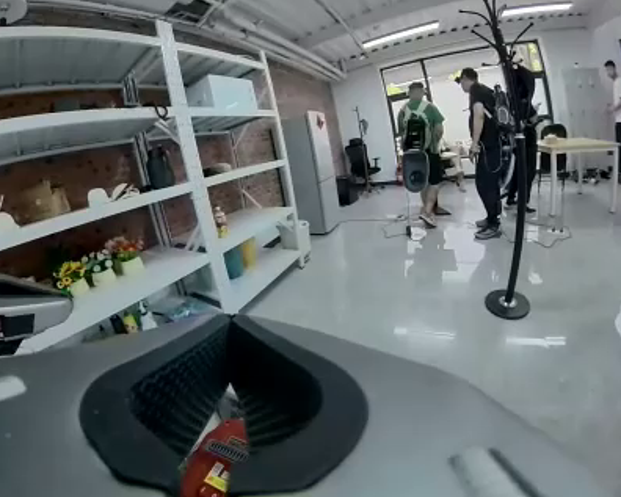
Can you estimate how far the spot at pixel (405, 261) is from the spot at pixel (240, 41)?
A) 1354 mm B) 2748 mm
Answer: B) 2748 mm
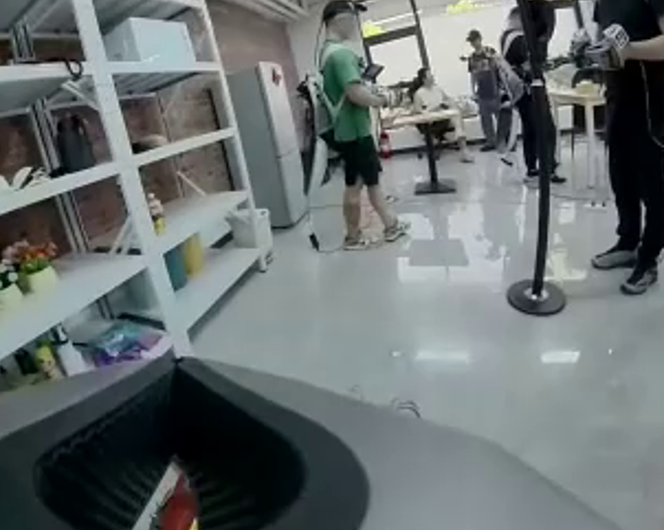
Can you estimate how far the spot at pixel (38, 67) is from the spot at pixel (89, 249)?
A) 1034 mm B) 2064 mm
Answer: A) 1034 mm
